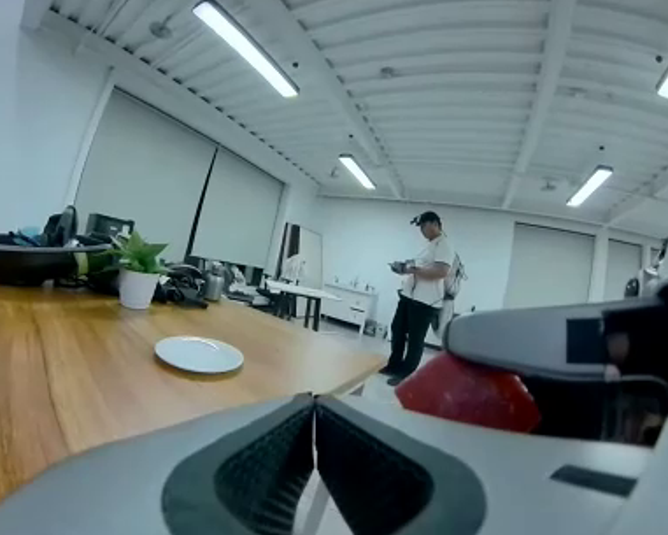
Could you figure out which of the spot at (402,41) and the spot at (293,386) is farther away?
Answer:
The spot at (402,41).
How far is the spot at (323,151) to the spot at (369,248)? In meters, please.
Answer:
1.92m.
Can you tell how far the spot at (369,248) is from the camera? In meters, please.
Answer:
4.92m.
